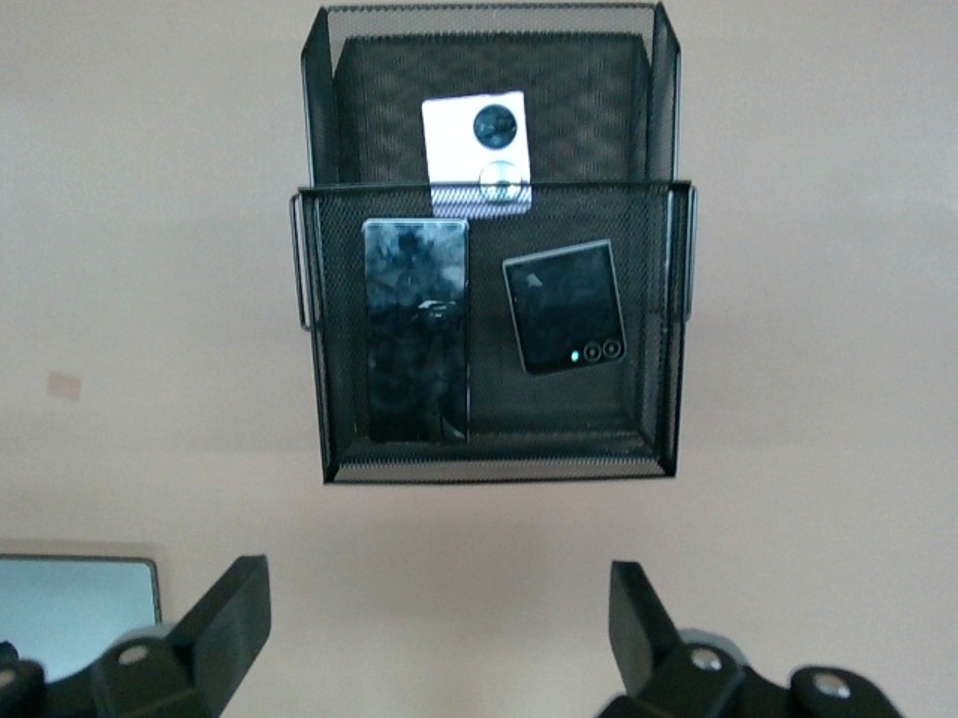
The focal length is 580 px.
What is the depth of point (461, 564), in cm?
58.4
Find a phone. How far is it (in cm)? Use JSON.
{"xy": [416, 269], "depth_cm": 41.8}
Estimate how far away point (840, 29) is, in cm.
48.6
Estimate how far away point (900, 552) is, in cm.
58.8
